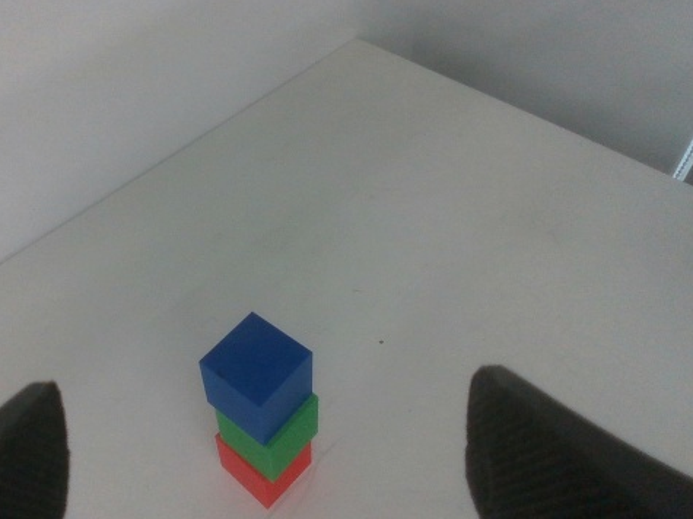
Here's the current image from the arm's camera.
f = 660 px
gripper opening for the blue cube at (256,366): 0.07 m
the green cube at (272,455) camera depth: 0.42 m
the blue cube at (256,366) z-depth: 0.38 m
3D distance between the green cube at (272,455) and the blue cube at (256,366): 0.07 m
